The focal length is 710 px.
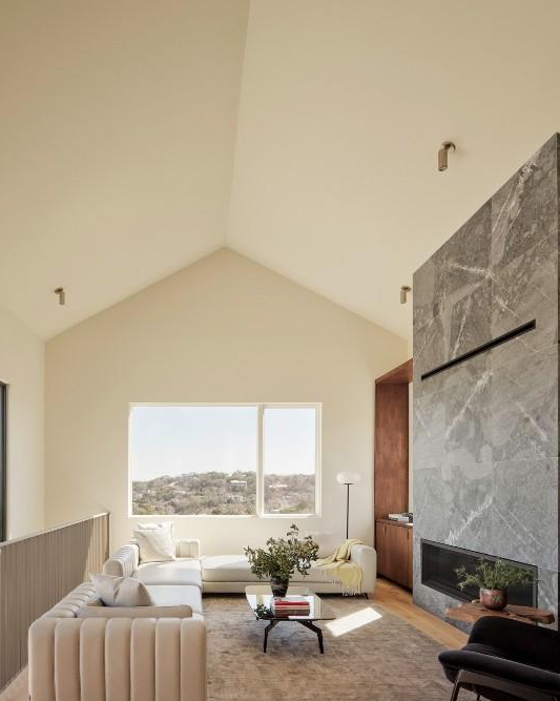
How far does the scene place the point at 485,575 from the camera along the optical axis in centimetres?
451

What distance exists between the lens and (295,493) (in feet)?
29.8

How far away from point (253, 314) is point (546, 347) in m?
5.21

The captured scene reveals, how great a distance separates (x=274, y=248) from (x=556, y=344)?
467cm

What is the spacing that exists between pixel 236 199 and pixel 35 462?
3.90 metres

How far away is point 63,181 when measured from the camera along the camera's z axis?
5295mm

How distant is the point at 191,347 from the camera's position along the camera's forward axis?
30.0 ft

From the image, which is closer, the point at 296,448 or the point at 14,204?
the point at 14,204

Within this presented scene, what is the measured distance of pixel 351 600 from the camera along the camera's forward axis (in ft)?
23.6

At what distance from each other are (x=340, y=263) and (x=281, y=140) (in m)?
2.12

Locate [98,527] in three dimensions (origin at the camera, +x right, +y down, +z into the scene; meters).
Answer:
(-2.04, 1.98, 7.98)

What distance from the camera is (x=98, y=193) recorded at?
5.88 m

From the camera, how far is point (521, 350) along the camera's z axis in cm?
476

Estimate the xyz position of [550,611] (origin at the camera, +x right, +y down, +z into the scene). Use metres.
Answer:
(1.61, 1.56, 4.22)

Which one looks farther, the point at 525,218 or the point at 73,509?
the point at 73,509

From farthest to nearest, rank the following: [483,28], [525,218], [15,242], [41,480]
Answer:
1. [41,480]
2. [15,242]
3. [525,218]
4. [483,28]

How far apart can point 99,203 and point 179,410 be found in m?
3.68

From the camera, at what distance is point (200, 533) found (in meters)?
8.79

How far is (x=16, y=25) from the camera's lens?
3.60 meters

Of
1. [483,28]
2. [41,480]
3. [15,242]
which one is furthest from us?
[41,480]

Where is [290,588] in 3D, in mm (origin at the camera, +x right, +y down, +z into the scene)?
(101, 2278, 6787)

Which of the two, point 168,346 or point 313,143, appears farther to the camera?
point 168,346

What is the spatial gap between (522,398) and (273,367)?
4735 mm
